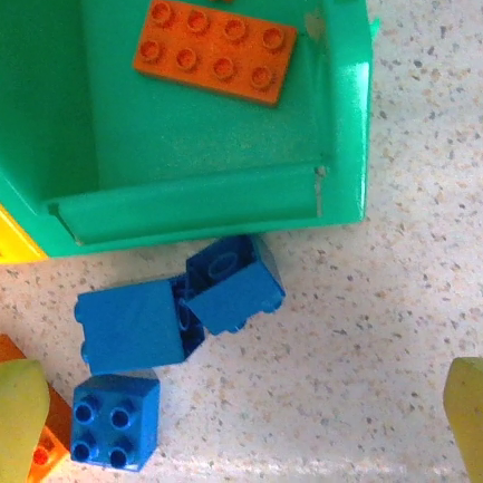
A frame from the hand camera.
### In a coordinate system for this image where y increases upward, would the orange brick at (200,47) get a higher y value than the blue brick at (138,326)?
yes

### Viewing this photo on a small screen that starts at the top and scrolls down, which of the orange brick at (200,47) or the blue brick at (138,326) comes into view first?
the orange brick

